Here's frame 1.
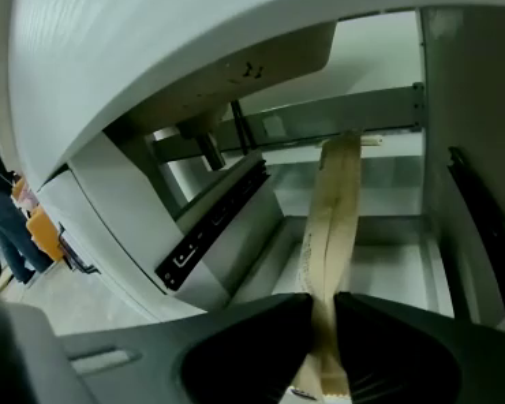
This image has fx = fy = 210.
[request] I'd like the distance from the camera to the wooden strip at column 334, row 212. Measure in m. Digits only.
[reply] 0.116
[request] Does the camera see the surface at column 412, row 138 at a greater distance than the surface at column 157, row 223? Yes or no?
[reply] Yes
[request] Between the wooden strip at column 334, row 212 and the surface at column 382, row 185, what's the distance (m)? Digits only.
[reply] 0.452
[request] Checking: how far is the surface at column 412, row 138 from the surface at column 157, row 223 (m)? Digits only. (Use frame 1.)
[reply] 0.575
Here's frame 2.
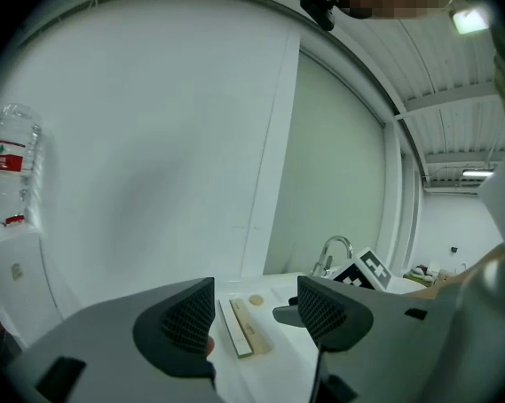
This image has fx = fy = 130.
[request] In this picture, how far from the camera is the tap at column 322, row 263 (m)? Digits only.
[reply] 0.525
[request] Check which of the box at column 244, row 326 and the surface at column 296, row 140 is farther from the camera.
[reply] surface at column 296, row 140
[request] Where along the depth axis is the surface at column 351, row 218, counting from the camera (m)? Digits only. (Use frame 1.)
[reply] 0.110
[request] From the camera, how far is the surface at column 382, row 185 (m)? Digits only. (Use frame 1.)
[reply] 0.461
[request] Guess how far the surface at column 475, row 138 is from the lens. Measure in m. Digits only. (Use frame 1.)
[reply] 0.114
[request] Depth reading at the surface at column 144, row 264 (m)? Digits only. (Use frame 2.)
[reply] 0.356
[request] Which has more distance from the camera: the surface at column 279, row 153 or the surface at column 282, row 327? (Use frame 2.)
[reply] surface at column 279, row 153
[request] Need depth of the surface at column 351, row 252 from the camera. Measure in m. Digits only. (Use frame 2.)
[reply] 0.409
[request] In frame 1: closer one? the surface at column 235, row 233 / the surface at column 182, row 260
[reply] surface at column 182, row 260
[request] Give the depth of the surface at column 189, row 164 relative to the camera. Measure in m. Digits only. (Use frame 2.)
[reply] 0.410
